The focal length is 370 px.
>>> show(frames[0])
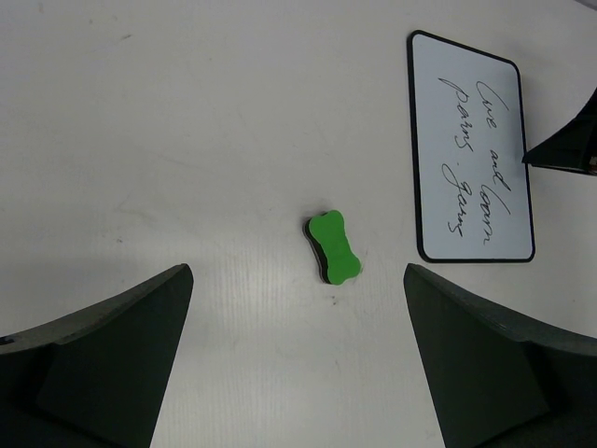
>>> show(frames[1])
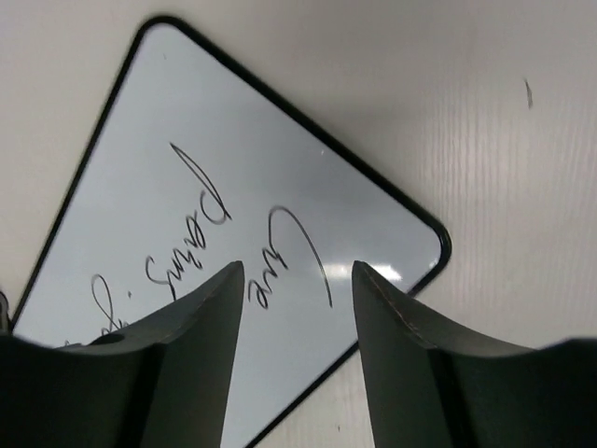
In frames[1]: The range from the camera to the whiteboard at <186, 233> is 23 centimetres.
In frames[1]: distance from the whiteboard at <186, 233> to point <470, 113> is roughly 18 centimetres
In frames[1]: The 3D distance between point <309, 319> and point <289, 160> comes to 10 centimetres.
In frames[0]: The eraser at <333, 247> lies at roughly 37 centimetres from the camera.
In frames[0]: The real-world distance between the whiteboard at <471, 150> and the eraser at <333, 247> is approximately 25 centimetres.
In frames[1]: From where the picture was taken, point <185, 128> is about 21 centimetres away.
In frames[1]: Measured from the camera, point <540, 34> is 16 centimetres away.
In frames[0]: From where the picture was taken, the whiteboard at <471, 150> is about 48 centimetres away.
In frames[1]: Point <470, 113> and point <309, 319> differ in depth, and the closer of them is point <470, 113>.
